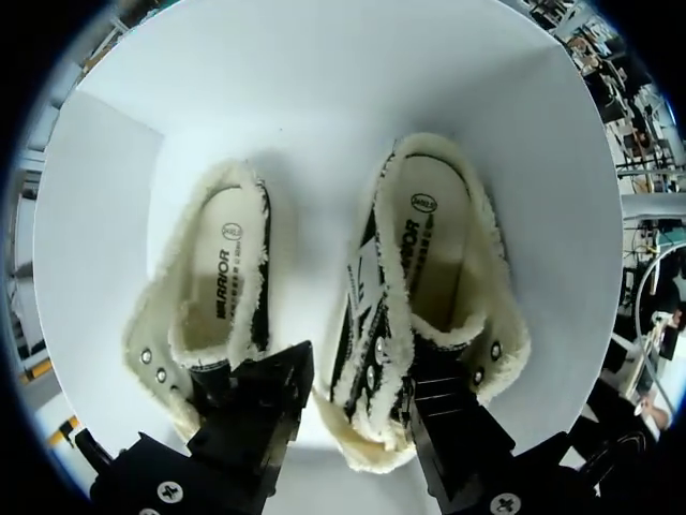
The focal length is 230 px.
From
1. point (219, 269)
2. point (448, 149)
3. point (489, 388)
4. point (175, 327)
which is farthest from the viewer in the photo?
point (219, 269)

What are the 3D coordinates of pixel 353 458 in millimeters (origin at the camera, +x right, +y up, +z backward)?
(3, -122, -103)

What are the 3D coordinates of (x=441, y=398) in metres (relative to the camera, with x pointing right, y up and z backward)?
(0.033, -0.048, -0.066)

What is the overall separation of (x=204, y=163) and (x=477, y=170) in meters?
0.217

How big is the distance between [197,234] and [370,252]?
12.5 cm

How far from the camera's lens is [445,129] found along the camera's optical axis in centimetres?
15.2

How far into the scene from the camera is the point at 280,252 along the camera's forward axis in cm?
16.2

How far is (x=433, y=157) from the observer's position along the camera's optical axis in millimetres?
130

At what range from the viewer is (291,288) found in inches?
6.50

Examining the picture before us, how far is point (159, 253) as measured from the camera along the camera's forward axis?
0.155 meters

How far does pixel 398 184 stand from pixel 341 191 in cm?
4.5

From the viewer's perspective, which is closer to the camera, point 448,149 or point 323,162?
point 448,149

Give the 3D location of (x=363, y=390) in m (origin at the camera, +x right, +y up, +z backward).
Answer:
(0.007, -0.061, -0.098)

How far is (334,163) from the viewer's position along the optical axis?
0.159 m

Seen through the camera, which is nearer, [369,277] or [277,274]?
[369,277]

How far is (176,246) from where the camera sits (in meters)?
0.118

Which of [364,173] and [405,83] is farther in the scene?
[364,173]

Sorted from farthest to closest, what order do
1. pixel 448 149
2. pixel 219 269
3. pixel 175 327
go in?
pixel 219 269
pixel 448 149
pixel 175 327

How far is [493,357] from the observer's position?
8.2cm

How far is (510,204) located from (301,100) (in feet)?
0.526

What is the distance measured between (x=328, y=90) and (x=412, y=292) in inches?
6.04

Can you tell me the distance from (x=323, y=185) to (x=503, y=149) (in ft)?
0.420

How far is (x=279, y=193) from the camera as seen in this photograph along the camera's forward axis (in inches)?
6.23
